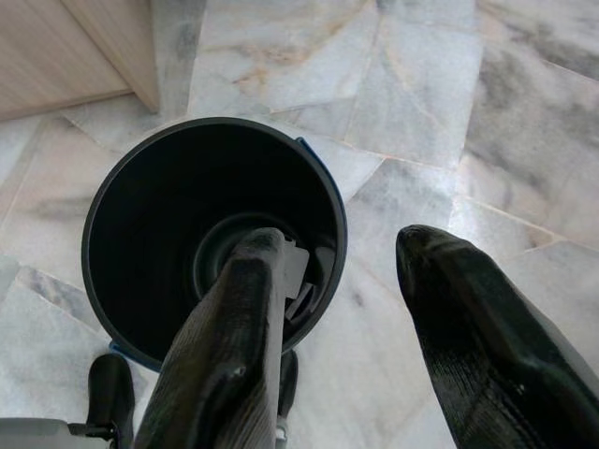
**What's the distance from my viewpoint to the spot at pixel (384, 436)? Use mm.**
around 638 millimeters

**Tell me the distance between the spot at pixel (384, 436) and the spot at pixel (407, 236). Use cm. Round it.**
around 67 centimeters

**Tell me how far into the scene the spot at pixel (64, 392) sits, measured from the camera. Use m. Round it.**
around 0.67 meters

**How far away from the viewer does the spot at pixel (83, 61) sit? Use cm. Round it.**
around 62 centimeters

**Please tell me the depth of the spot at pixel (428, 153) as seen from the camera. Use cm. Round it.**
around 75 centimeters

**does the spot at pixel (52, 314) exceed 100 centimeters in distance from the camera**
no

